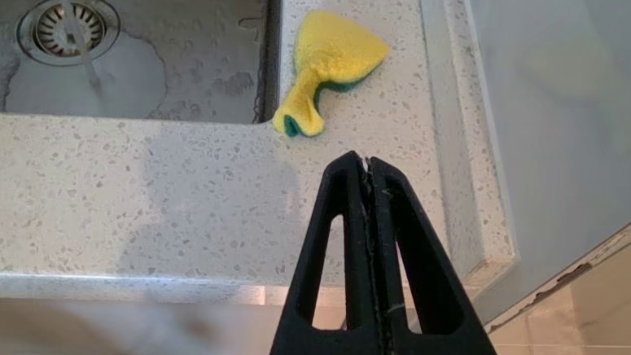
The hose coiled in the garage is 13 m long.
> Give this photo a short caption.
Gripper over a speckled counter by a sink
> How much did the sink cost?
Can't tell from the photo.
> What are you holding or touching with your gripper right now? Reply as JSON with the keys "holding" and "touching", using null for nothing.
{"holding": null, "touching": null}
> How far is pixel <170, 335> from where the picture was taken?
Around 38.5 cm
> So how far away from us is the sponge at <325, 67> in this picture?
Around 34.1 cm
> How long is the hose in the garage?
13 m
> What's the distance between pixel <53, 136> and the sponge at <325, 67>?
Around 17.5 cm
